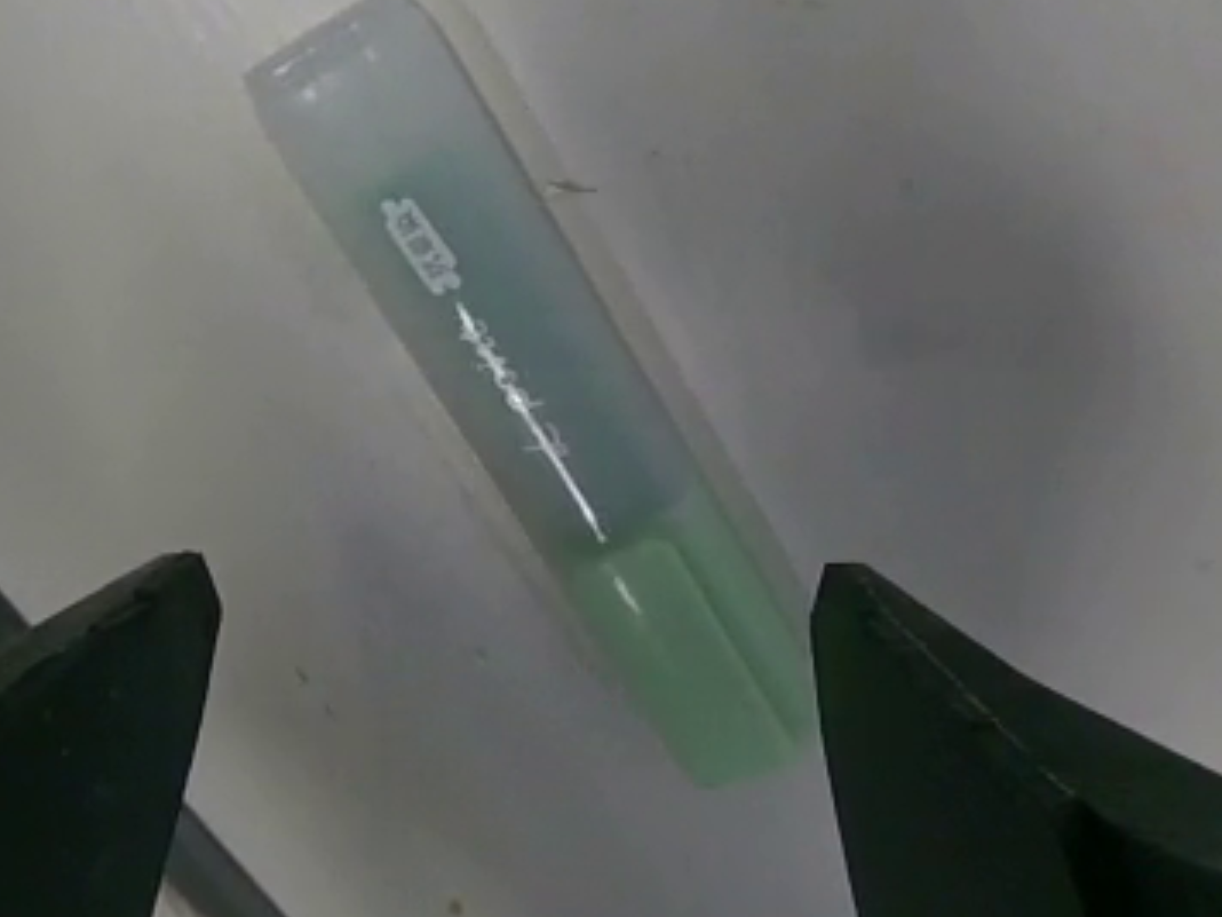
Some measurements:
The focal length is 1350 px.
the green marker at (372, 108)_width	2.4 cm
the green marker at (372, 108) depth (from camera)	15.8 cm
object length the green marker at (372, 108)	11.3 cm
